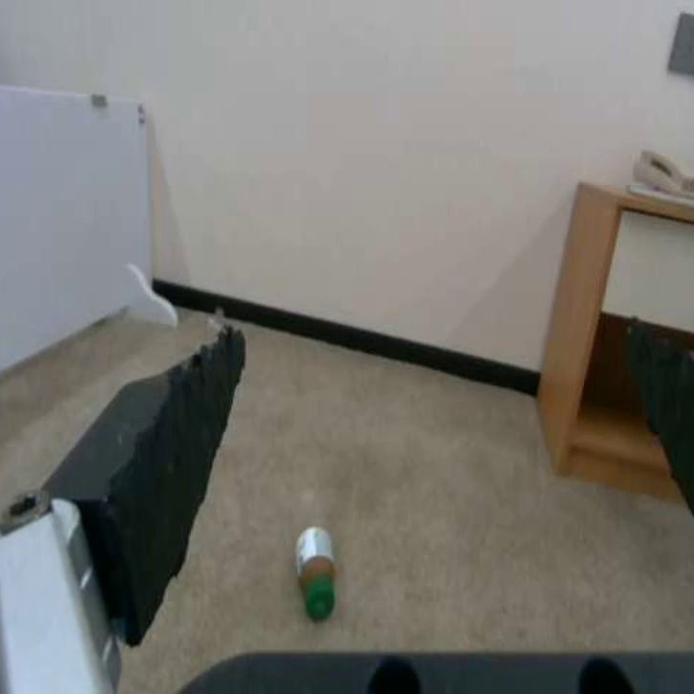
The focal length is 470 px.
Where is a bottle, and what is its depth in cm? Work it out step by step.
Pixel: (313, 571)
Edge pixels: (297, 576), (336, 572)
Span in the image = √((336 - 297)² + (576 - 572)²) = 39 px
Actual span ≈ 5.1 cm
Depth = focal length · actual span / span in the image = 470 · 5.1 / 39 = 61.5 cm
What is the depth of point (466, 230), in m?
1.198
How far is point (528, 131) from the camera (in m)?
1.118
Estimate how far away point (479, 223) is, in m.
1.189
